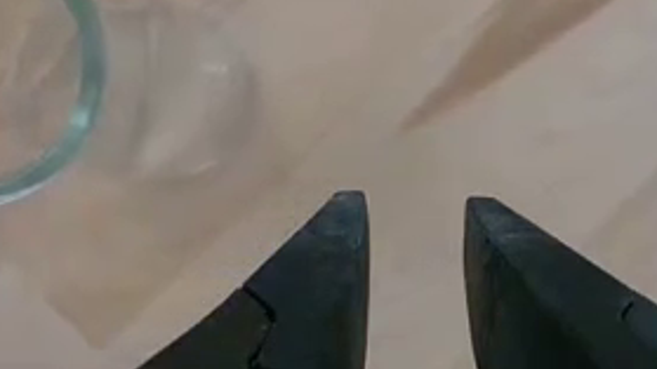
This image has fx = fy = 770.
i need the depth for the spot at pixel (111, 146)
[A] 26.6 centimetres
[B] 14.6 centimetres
[A] 26.6 centimetres
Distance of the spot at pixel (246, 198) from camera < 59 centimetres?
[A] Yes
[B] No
[A] Yes
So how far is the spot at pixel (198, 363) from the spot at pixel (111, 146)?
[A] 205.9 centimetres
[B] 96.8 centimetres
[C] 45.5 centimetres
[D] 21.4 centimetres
[D] 21.4 centimetres
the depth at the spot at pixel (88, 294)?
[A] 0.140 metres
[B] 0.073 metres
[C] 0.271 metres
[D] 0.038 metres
[C] 0.271 metres
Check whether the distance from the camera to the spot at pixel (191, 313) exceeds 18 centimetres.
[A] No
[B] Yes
[B] Yes
